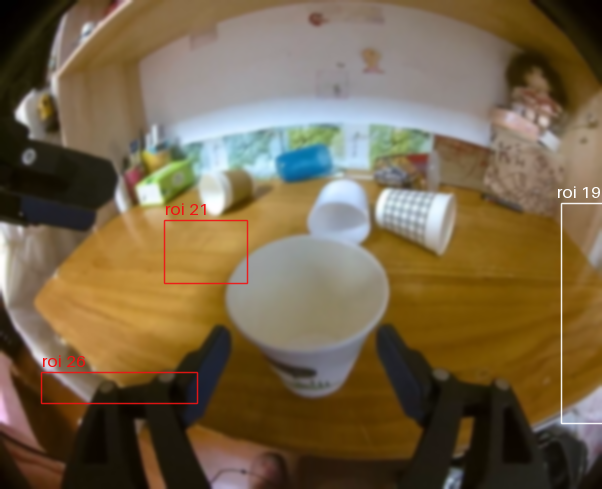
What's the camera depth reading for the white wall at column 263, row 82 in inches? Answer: 15.9 in
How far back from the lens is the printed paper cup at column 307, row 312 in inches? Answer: 5.1 in
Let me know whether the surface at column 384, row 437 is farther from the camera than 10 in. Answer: No
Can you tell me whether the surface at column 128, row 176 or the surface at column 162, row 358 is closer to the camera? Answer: The surface at column 162, row 358
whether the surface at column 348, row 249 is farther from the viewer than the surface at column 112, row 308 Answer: No
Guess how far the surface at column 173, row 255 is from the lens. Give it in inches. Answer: 10.7 in
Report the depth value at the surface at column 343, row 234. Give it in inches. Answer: 9.6 in
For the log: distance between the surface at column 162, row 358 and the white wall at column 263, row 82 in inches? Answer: 21.8 in
